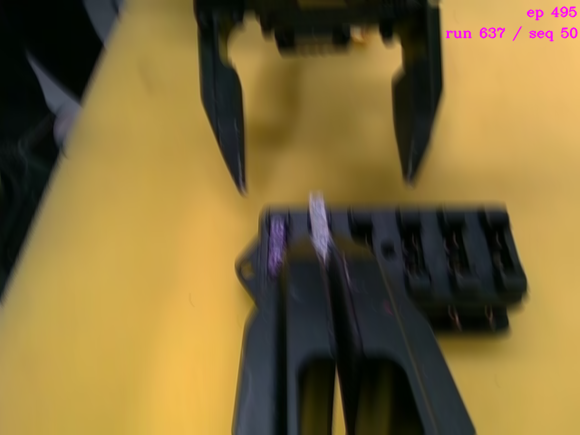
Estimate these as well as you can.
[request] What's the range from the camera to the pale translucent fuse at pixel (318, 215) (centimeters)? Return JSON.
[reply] {"answer_cm": 10.7}
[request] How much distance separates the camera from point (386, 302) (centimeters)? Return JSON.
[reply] {"answer_cm": 6.7}
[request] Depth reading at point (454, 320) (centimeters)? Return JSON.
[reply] {"answer_cm": 12.6}
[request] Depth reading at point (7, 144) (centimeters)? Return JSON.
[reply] {"answer_cm": 30.9}
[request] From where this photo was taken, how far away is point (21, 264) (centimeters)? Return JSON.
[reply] {"answer_cm": 16.2}
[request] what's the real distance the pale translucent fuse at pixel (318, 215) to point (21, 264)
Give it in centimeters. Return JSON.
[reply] {"answer_cm": 14.6}
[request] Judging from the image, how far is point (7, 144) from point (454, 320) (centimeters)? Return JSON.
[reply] {"answer_cm": 37.4}
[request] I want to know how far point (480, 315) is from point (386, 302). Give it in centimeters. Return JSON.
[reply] {"answer_cm": 8.3}
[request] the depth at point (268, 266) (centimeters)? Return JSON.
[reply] {"answer_cm": 13.0}
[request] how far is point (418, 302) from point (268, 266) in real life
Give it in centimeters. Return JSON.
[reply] {"answer_cm": 5.4}
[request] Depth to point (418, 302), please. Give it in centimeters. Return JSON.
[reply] {"answer_cm": 12.1}
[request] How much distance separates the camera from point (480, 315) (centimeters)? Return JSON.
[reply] {"answer_cm": 12.9}
